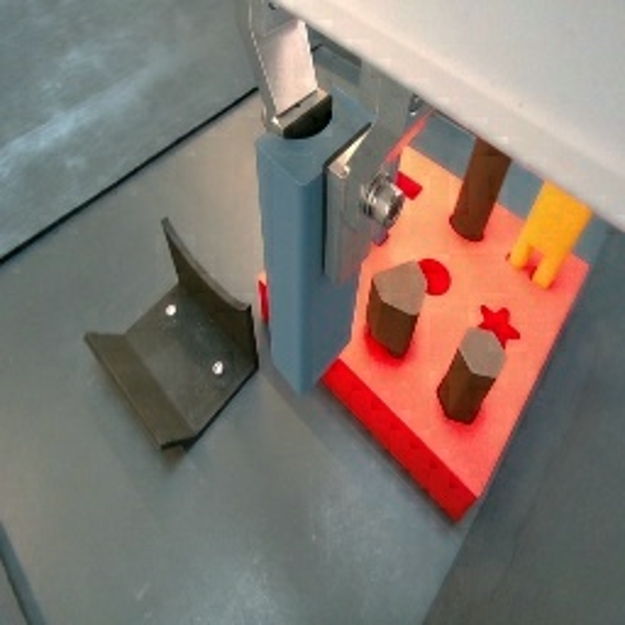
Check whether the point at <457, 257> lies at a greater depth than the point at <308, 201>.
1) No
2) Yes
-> 2
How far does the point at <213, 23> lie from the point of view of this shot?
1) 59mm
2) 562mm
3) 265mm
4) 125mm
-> 2
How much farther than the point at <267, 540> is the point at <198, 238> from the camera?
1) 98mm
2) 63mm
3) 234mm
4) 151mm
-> 4
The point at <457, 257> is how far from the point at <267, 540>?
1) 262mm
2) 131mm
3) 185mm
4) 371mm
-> 1
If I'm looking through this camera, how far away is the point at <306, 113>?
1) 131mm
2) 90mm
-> 1
